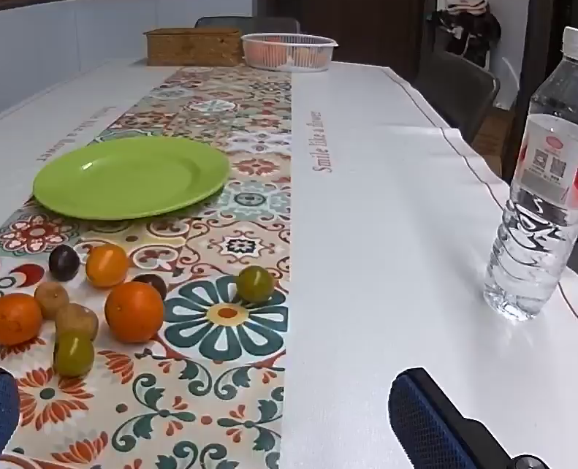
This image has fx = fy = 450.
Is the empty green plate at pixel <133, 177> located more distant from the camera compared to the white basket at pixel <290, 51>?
no
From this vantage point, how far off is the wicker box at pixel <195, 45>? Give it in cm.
112.2
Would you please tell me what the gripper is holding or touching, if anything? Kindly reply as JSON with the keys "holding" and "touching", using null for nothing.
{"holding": null, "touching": null}
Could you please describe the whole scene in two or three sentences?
A long table with a white covering and a colourful floral-patterned strip holds a green plate, a scattering of small orange, green, brown and dark round fruits, and a clear plastic bottle on the right. At the far end are a brown box and a white translucent basket, with dark chairs around the table. Parts of a dark gripper show at the bottom edge of the picture.
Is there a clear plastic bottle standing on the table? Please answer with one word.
Yes
